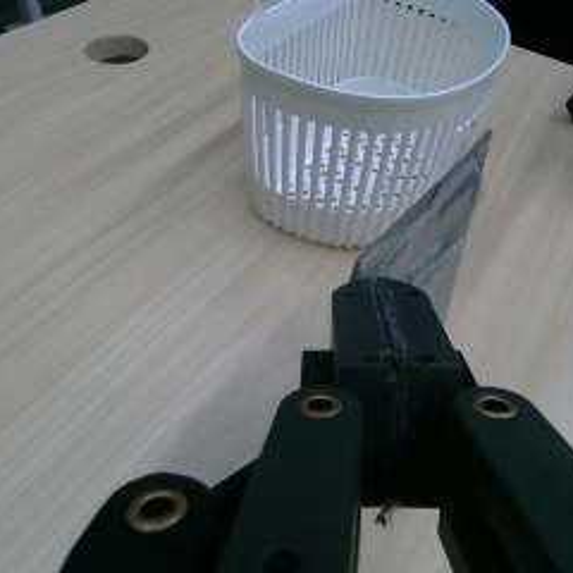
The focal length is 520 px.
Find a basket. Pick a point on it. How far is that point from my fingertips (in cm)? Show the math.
Where the fingertips would meet: at (373, 321), depth ≈ 11.4 cm
Basket: at (366, 113), depth ≈ 22.4 cm
Ahead = object depth - fingertip depth = 22.4 - 11.4 = 11.0 cm
Right of the fingertips ≈ 0.6 cm
Down from the fingertips ≈ -8.3 cm
Distance = √(ahead² + right² + down²) = √(11.0² + 0.6² + (-8.3)²) = 13.8 cm
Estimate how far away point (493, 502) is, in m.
0.060
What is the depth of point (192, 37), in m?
0.446
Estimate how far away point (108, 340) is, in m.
0.247
